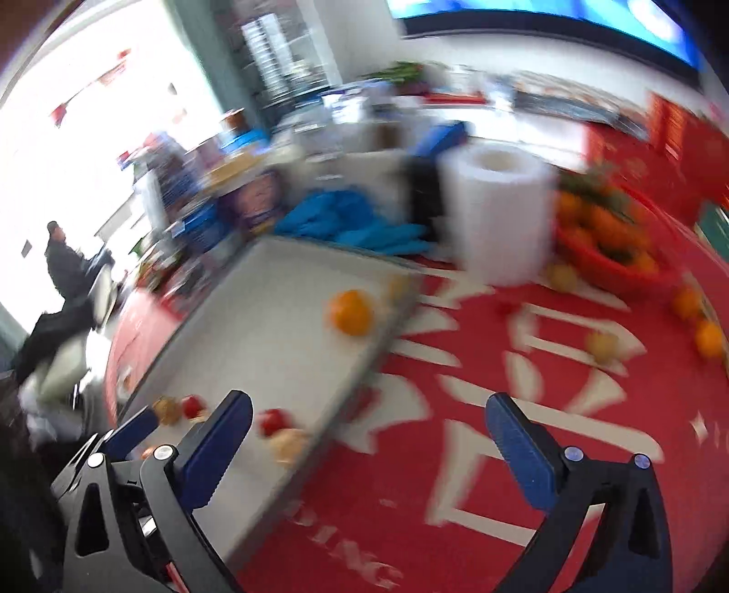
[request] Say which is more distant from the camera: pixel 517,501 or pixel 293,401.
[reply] pixel 293,401
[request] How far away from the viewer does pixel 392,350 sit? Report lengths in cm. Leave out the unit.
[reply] 21.2
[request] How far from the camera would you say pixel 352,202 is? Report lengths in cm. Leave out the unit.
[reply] 26.7
